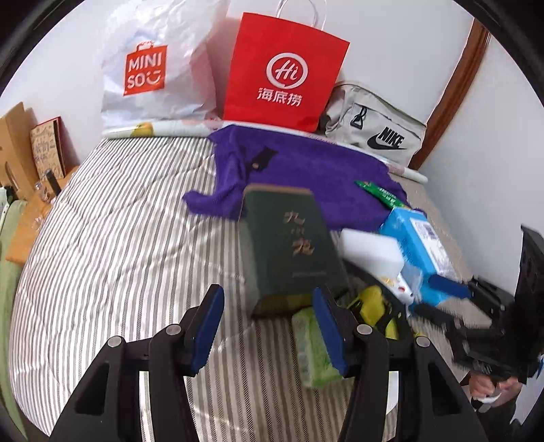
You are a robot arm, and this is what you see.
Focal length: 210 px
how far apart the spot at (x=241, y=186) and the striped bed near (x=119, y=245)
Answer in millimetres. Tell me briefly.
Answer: 160 millimeters
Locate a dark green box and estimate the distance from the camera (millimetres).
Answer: (x=289, y=245), 170 millimeters
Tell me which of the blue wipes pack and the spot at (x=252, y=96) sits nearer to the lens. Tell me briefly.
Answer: Should be the blue wipes pack.
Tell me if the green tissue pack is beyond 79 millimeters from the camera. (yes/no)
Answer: yes
